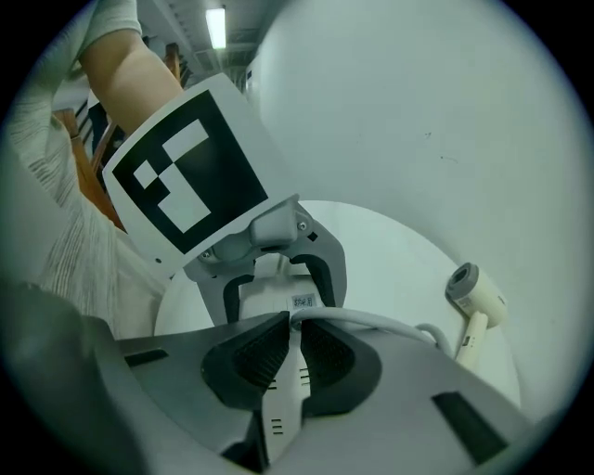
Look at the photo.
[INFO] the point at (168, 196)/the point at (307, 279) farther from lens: the point at (307, 279)
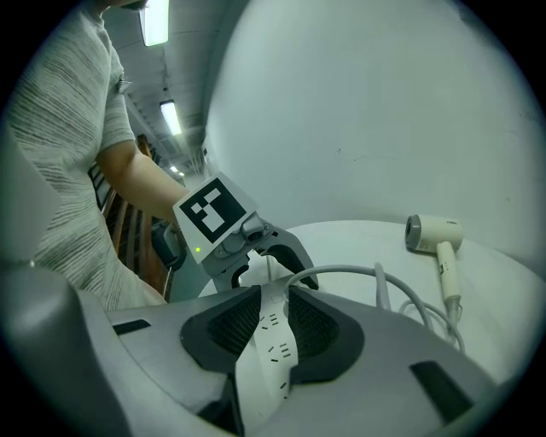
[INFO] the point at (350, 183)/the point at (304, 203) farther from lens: the point at (304, 203)
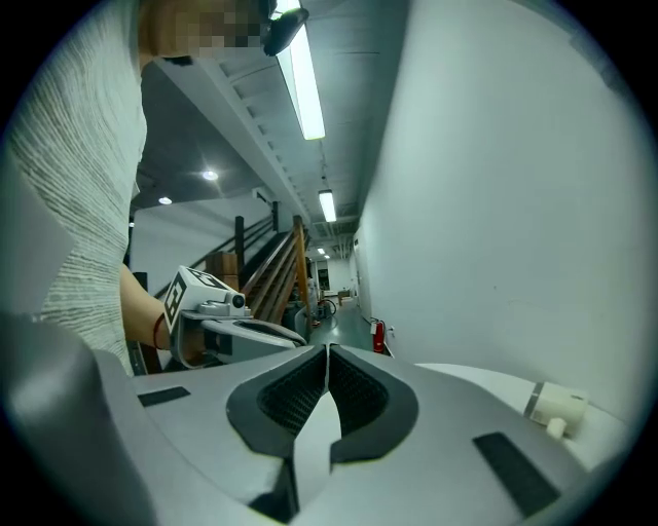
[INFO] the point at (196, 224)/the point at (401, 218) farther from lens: the point at (196, 224)
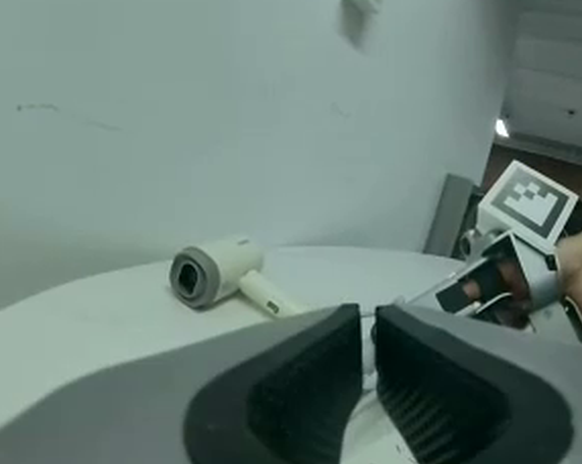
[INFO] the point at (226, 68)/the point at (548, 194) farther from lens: the point at (226, 68)
